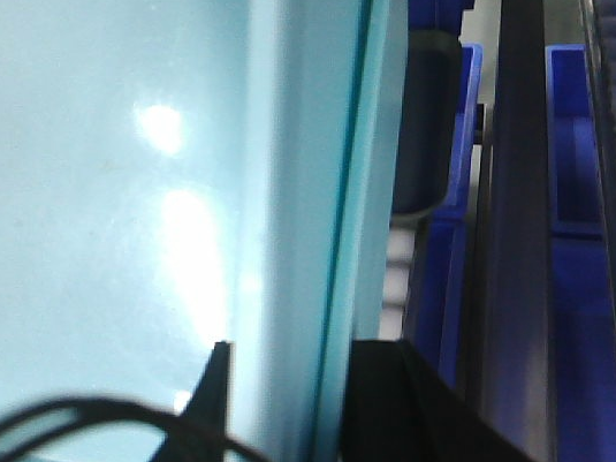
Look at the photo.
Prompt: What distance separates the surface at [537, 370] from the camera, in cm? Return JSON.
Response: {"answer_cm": 32.2}

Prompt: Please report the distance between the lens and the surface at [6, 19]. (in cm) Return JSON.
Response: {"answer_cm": 17.6}

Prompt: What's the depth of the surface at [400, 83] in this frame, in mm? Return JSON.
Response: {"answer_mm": 145}

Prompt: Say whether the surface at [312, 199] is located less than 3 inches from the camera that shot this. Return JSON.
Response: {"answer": false}

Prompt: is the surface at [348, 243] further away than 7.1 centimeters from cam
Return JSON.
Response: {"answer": true}

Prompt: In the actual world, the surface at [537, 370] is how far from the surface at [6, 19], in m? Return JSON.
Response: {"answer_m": 0.302}

